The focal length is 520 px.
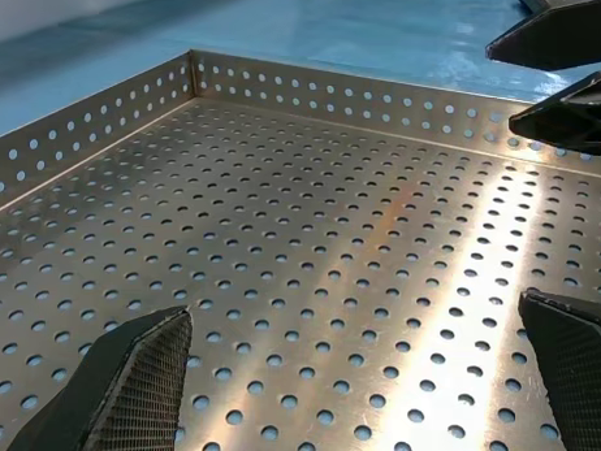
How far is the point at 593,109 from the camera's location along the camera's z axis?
16.7 cm

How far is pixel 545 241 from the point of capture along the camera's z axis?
0.916ft

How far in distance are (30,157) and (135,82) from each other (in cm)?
10.1

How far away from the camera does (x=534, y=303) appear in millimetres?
100

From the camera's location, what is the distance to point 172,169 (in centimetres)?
34.5

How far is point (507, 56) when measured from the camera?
243 mm

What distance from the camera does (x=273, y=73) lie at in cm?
40.4

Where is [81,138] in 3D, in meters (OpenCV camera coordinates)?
(-0.149, -0.059, 0.352)

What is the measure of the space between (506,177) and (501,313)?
12.9 centimetres

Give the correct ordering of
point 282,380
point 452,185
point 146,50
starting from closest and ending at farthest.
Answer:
point 282,380 → point 452,185 → point 146,50

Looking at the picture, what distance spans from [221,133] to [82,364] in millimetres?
328

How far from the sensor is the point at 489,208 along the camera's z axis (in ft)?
0.990

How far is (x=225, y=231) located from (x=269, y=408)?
118 mm

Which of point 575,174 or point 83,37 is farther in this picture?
point 83,37

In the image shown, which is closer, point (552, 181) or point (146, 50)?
point (552, 181)

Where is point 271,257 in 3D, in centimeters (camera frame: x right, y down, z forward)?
(-1.5, 1.7, 26.8)

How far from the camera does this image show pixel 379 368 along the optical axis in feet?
0.686

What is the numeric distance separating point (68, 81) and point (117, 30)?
0.518 feet

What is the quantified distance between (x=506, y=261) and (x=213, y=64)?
0.284 m

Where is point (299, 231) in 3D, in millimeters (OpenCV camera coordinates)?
(0, 4, 286)

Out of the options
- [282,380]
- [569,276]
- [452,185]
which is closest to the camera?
[282,380]

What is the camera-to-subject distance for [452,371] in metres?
0.207

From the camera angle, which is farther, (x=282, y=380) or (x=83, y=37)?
(x=83, y=37)
